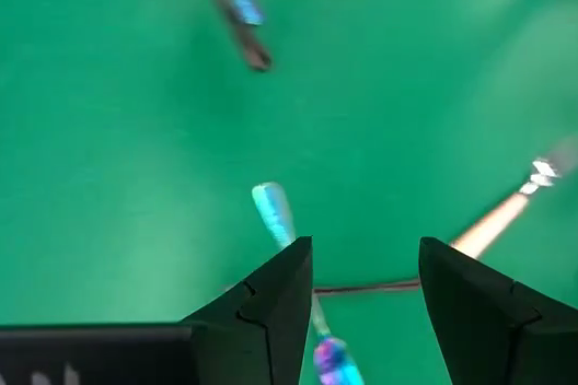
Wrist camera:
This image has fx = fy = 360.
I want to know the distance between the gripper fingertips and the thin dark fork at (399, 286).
7.2 inches
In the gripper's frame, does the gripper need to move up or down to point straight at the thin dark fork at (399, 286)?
down
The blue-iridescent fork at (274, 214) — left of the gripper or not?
yes
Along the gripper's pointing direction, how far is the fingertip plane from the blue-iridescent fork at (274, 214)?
5.8 inches
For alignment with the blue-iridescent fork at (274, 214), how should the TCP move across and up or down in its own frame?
left: 2.2 inches, down: 2.0 inches
